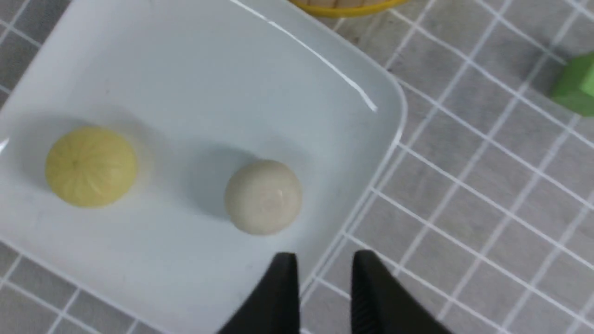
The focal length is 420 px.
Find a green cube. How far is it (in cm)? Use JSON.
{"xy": [578, 88], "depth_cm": 27.9}
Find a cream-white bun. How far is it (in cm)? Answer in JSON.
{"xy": [262, 196], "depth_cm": 26.1}
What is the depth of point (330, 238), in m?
0.291
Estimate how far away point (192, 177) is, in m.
0.296
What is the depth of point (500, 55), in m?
0.304
